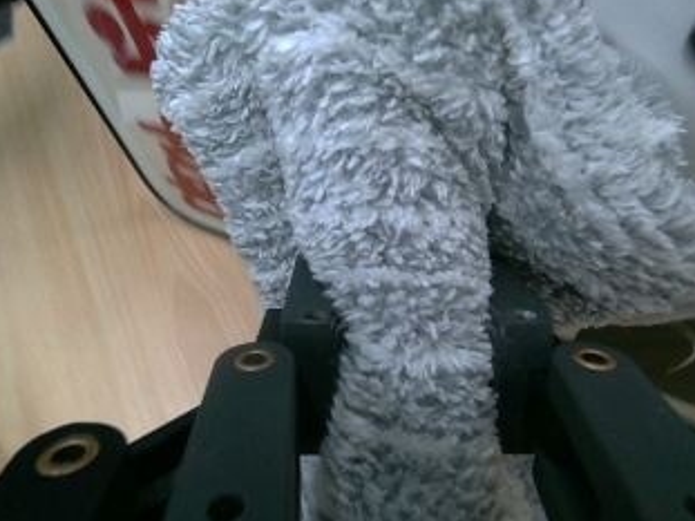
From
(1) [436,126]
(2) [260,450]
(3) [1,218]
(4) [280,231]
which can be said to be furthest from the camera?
(3) [1,218]

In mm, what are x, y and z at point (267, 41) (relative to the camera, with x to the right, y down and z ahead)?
(-13, -35, 78)

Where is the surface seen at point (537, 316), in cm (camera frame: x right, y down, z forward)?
(2.9, 0.9, 7.4)

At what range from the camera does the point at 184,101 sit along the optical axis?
0.282ft

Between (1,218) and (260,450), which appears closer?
(260,450)

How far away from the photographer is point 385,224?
0.07 meters

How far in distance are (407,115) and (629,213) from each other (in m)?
0.04

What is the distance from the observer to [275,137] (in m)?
0.08

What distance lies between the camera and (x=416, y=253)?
7.5cm

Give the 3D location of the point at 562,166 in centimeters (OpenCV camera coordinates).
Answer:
(3.1, -1.4, 7.0)

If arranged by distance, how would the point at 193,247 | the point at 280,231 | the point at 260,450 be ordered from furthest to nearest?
the point at 193,247 → the point at 280,231 → the point at 260,450

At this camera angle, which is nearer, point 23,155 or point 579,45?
point 579,45

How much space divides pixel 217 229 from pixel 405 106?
0.596 feet

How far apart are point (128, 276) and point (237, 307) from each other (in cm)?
7.1

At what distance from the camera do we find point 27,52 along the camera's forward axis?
364 mm

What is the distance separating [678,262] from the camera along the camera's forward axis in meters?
0.07

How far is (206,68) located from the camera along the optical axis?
8.3 cm

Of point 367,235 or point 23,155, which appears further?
point 23,155

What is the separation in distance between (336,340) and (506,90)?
46mm

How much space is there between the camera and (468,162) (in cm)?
7.7

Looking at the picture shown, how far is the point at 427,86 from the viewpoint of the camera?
0.07 m

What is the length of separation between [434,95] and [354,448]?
0.181ft

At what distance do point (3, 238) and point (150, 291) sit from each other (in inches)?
4.92
